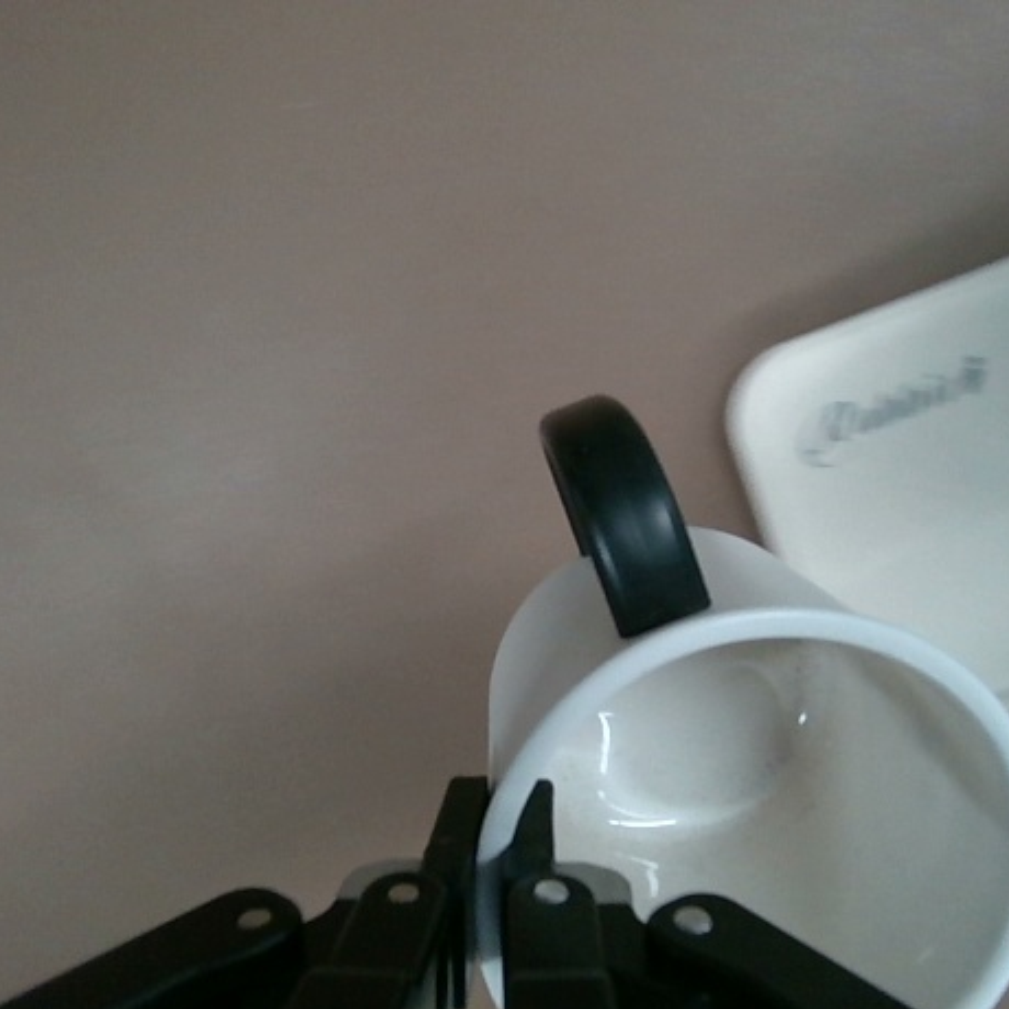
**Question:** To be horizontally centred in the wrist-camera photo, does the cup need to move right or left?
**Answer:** left

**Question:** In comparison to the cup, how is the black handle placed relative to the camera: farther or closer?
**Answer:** closer

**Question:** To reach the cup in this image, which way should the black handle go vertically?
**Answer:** down

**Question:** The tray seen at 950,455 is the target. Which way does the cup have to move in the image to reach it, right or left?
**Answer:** right

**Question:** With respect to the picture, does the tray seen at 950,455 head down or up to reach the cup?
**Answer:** down

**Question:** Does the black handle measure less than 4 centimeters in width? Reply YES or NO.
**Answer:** YES

